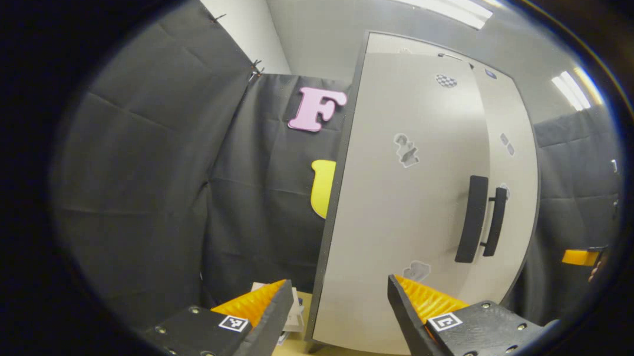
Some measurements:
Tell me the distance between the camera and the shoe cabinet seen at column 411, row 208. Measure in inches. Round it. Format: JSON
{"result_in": 11}
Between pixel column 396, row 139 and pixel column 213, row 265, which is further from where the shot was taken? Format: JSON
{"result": "pixel column 213, row 265"}
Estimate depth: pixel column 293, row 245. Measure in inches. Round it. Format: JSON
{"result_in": 35}
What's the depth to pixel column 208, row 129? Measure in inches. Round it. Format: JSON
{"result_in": 34}
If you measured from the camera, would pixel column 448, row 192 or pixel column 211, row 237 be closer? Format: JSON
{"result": "pixel column 448, row 192"}
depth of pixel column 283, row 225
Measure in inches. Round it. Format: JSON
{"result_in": 36}
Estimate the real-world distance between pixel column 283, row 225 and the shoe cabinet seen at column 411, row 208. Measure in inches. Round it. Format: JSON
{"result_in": 29}
